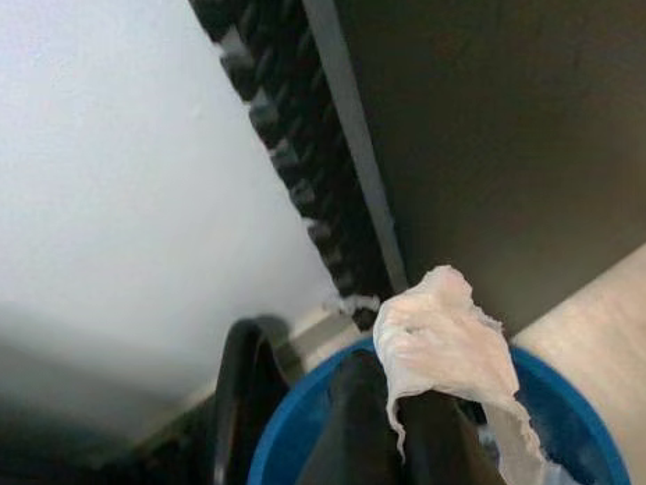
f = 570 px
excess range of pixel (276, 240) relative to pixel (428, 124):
0.251 metres
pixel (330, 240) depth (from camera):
0.576 metres
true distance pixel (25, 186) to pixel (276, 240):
0.245 metres
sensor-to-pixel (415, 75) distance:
0.297 metres
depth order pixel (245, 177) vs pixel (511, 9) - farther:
Pixel (245, 177)
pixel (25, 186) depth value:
0.393 metres
